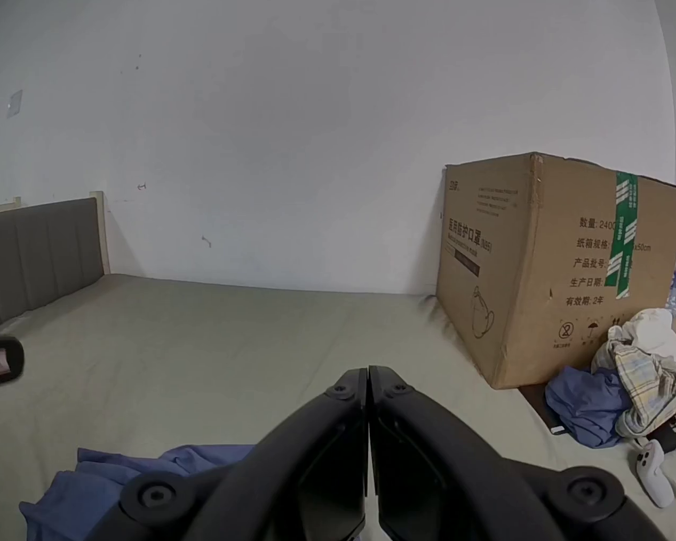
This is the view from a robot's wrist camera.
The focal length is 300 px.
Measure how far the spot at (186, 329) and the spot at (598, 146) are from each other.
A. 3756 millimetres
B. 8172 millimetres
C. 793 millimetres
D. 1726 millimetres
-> D
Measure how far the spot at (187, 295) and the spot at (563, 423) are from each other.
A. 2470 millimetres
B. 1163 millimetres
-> B
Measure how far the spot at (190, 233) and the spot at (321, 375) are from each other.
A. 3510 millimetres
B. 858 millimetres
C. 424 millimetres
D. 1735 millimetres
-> B
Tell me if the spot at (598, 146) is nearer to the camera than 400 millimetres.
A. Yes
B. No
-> B
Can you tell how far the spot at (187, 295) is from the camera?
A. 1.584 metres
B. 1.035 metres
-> B
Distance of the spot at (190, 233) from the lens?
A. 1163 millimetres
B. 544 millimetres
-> A
